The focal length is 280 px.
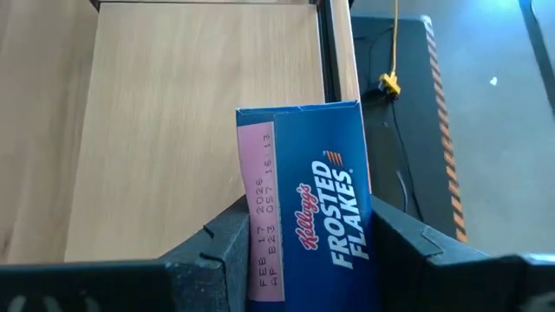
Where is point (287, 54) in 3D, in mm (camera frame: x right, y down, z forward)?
(4, -92, 251)

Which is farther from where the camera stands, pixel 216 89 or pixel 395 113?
pixel 395 113

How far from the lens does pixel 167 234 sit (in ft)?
0.687

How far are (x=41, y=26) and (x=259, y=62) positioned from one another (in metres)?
0.242

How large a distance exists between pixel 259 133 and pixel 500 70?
1678 mm

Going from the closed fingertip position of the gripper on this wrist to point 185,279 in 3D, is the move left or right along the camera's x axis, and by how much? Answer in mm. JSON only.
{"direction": "left", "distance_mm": 26}

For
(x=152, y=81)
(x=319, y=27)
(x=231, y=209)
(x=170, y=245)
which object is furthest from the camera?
(x=319, y=27)

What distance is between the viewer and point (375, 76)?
4.092 ft

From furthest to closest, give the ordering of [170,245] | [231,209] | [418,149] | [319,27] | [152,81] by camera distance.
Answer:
[418,149] > [319,27] > [152,81] > [170,245] > [231,209]

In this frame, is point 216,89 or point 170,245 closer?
point 170,245

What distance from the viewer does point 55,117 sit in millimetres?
267

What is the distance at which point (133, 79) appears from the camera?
23.5 centimetres

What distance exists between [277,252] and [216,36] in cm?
22.2

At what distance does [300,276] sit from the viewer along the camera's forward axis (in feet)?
0.269

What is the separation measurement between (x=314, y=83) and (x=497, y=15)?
1722 millimetres

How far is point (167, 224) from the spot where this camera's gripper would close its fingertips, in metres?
0.145

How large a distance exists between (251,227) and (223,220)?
1.0cm

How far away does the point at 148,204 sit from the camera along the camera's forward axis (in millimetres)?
214

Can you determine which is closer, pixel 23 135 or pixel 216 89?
pixel 216 89

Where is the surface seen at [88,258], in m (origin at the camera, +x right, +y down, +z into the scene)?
(-0.141, 0.074, 0.202)

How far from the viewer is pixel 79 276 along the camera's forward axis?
35mm

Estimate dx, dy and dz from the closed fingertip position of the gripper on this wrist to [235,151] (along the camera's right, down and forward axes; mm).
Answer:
(-49, -23, 119)

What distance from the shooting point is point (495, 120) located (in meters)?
1.264

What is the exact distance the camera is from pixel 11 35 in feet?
0.935

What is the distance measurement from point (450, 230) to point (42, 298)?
1.294 m

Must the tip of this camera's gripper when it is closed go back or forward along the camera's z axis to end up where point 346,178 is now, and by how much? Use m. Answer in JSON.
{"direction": "back", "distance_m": 0.020}

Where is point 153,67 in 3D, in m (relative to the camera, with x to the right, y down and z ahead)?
(-0.111, -0.077, 0.239)
